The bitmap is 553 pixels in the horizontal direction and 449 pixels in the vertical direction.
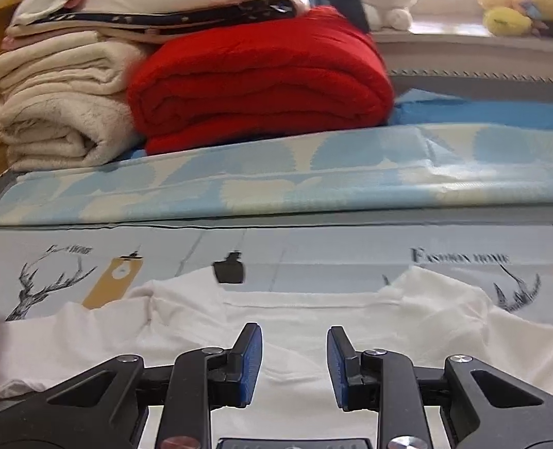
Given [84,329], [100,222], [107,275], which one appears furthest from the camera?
[100,222]

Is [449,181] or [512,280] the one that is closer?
[512,280]

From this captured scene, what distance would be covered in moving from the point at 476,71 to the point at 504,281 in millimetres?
919

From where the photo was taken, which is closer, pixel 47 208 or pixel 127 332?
pixel 127 332

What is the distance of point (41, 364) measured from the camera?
15.47 inches

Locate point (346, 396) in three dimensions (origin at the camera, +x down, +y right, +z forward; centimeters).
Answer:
(4.2, 1.7, 8.8)

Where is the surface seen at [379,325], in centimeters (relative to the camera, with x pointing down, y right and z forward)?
(10.1, 10.4, 37.0)

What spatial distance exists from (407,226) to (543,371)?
0.269 meters

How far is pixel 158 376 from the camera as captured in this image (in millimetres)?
85

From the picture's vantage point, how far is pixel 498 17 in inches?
35.94

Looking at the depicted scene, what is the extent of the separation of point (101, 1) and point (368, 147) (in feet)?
2.524

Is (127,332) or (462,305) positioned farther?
(127,332)

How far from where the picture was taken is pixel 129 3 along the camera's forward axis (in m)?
0.782

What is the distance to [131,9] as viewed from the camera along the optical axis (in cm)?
78.3

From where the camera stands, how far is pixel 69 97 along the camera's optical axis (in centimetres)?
82.9

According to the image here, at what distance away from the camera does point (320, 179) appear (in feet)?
2.044

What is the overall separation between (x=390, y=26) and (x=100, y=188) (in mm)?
960

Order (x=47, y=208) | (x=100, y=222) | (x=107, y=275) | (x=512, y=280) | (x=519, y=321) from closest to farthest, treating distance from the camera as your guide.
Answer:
(x=519, y=321) < (x=512, y=280) < (x=107, y=275) < (x=100, y=222) < (x=47, y=208)

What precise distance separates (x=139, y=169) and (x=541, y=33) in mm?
1277

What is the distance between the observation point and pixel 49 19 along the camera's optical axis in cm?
79.5

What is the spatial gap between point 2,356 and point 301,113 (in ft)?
2.225

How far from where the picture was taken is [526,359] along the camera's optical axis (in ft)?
0.958

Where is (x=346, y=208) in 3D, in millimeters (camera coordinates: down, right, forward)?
(-23, 100, 549)
